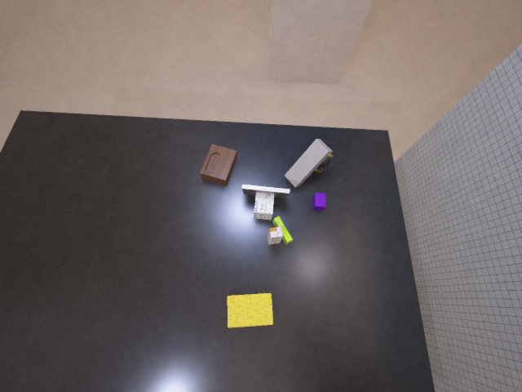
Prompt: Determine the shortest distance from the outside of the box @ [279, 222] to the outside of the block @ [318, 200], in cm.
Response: 9.5

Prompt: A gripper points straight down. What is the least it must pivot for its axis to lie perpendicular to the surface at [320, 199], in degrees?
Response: 0

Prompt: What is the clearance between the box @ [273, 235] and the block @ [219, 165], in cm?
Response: 17.4

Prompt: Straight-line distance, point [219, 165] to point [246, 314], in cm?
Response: 36.9

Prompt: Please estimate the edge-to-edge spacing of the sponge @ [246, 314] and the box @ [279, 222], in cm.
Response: 12.2

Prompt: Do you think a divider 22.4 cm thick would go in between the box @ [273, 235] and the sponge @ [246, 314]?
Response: Nope

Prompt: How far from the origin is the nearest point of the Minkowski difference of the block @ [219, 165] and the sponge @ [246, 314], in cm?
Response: 27.9

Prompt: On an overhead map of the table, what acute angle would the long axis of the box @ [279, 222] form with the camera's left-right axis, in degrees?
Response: 62

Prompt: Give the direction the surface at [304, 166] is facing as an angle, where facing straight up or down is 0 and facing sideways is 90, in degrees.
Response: 47

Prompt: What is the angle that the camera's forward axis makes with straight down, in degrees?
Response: 22

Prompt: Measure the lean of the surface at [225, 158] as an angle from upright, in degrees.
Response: 89

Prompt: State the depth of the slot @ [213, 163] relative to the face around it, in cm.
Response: 0.6

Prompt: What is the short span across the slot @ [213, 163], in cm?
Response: 2.8

